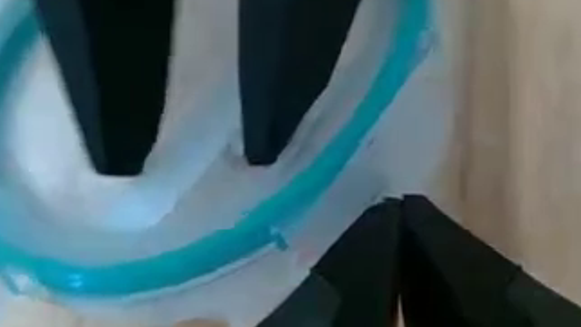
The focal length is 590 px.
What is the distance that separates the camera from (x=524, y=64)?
190mm

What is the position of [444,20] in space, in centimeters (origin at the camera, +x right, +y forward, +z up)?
(5.8, 21.4, 5.4)

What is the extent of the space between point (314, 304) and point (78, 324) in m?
0.172

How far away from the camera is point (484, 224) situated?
6.63 inches

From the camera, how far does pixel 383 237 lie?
3.38 inches

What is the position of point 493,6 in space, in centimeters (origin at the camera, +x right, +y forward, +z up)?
(7.5, 20.8, 5.8)

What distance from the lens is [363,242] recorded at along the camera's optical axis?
0.084 m

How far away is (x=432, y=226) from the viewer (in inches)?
3.52

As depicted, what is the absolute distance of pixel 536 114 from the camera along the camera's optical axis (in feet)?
0.587

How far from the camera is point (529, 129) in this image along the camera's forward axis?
0.177 m

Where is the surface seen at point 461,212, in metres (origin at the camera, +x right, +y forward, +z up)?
(0.051, 0.173, -0.014)

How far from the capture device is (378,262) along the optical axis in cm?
7.7

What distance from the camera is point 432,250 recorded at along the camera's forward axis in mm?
81
